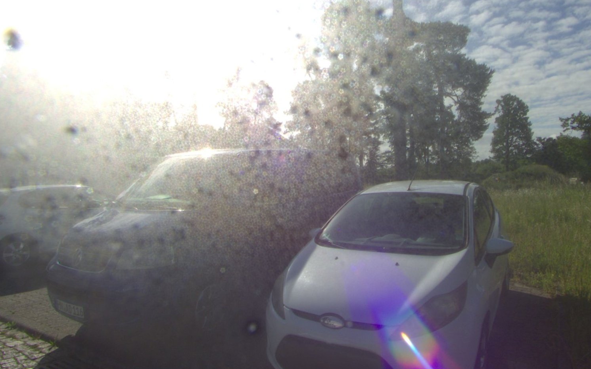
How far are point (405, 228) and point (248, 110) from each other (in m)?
62.1

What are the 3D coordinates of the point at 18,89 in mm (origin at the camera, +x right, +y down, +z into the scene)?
(-16473, -5469, 23981)

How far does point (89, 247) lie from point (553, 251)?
6.17 meters

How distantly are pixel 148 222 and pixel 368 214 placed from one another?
2.49m

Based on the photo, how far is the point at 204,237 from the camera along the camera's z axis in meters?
3.78

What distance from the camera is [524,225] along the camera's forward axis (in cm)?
910

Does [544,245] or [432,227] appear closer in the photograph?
[432,227]

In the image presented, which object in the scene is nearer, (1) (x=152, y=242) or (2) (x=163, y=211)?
(1) (x=152, y=242)

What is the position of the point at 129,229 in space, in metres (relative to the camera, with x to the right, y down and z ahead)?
(-1.53, 0.40, 3.66)

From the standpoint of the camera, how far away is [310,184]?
17.8ft

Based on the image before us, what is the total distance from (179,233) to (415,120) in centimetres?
5391

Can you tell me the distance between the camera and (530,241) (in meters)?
6.95

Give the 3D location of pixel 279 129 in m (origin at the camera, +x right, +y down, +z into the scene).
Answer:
(-2.47, -8.31, 60.63)

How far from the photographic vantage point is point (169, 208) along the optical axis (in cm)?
396

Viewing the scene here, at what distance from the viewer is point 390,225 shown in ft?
15.3

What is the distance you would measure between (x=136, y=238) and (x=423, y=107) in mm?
50172

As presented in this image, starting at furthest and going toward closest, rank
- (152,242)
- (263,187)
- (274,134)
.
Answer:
(274,134) > (263,187) > (152,242)

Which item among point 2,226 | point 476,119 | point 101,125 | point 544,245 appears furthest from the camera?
point 476,119

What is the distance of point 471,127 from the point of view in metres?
42.3

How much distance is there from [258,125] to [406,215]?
2490 inches

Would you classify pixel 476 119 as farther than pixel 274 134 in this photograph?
No

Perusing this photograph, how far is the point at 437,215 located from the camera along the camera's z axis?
16.7 ft

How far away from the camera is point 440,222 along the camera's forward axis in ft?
16.5
